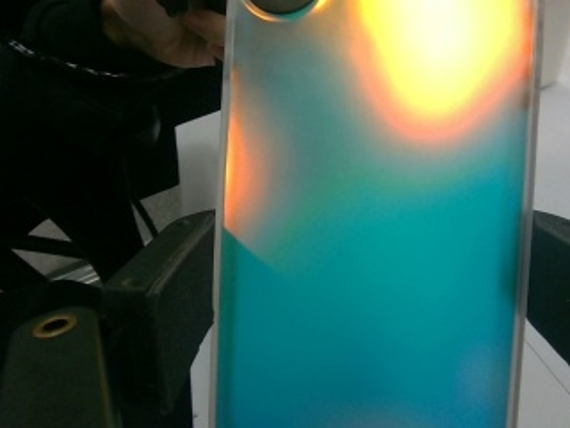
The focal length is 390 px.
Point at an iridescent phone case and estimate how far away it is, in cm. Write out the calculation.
Position in the image: (380, 102)
Edges: (221, 208), (529, 219)
Span in the image = sqrt((529 - 221)^2 + (219 - 208)^2) = 308 px
Real span ≈ 6.2 cm
Distance from the camera = focal length * real span / span in the image = 390 * 6.2 / 308 = 7.9 cm
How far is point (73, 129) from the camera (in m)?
0.296
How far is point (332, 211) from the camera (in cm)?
7.7
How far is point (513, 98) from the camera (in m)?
0.076
